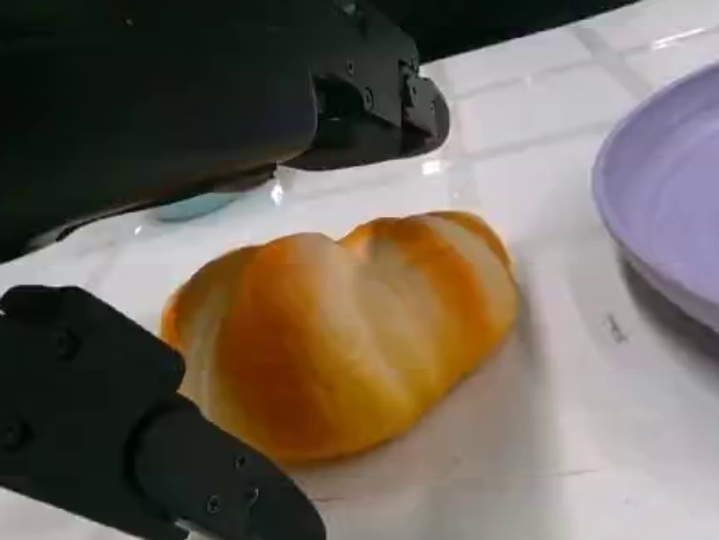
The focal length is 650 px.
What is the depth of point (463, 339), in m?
0.165
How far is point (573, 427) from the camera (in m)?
0.153
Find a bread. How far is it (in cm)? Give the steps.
Position in the image: (316, 341)
Edge pixels: (319, 234), (375, 444)
Apparent size = sqrt((375 - 319)^2 + (444 - 234)^2) = 217 px
True size ≈ 5.1 cm
Depth = focal length * true size / apparent size = 650 * 5.1 / 217 = 15.3 cm
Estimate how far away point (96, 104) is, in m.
0.064
